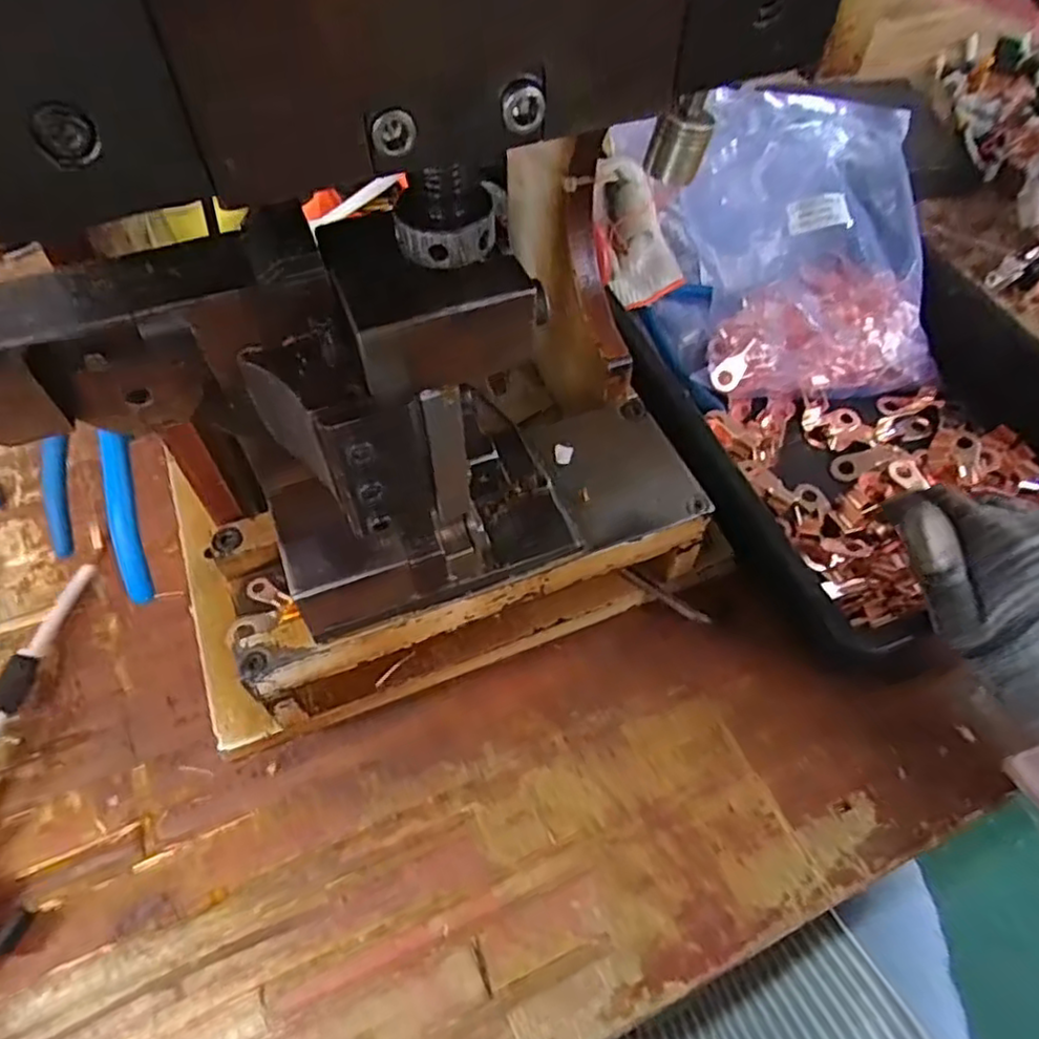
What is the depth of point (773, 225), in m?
0.510
